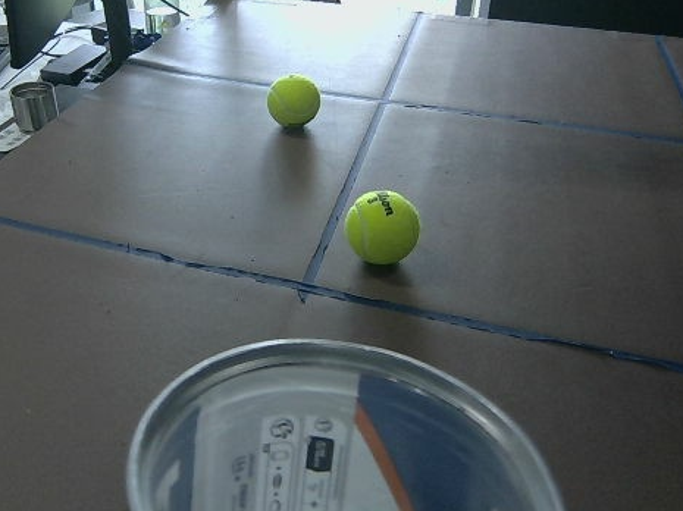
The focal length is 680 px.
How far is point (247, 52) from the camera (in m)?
1.095
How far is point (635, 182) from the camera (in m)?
0.757
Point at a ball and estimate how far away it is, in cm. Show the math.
Position in the image: (382, 222)
Endpoints: (345, 226), (419, 226)
Apparent size = 419 - 345 = 74 px
Actual size: about 6.5 cm
Distance = focal length * actual size / apparent size = 680 * 6.5 / 74 = 59.7 cm
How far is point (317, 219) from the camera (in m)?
0.698
